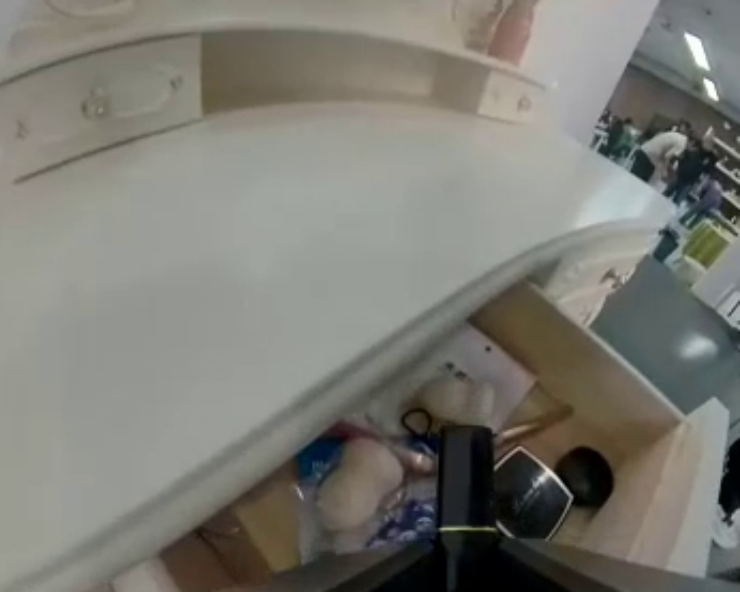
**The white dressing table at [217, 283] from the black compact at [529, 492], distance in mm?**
218 mm

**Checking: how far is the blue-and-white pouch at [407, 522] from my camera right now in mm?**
173 mm

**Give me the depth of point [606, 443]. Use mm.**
201 mm

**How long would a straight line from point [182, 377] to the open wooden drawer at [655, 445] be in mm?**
291 mm

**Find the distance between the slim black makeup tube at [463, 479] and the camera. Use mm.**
93 mm

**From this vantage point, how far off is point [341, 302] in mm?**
134 mm

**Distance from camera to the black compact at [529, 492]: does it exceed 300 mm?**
No

